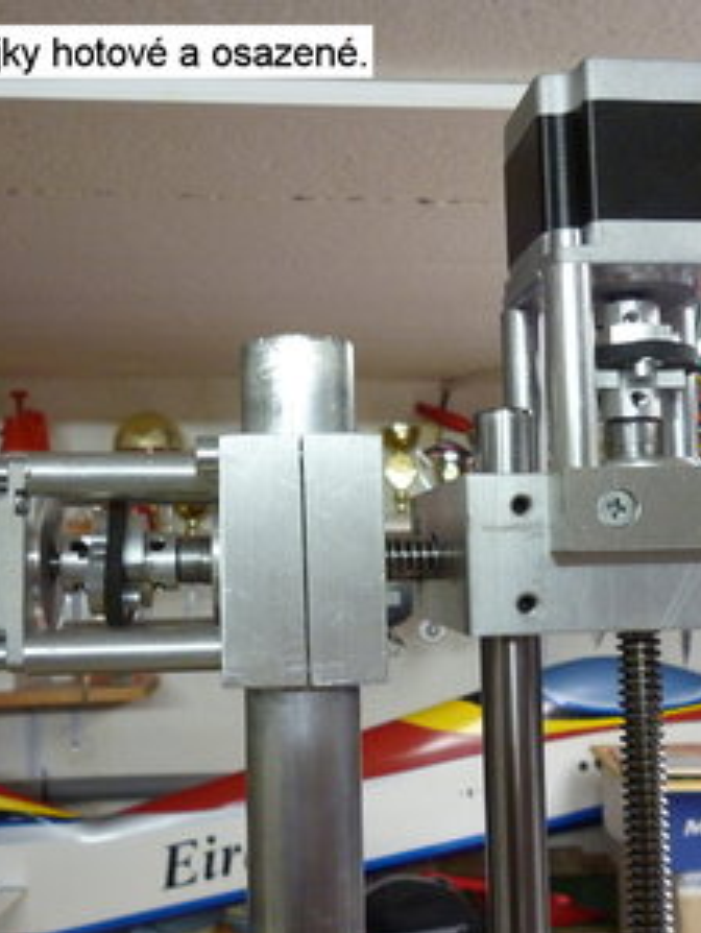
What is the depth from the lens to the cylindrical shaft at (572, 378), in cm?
26.2
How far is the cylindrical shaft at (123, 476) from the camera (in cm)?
28.3
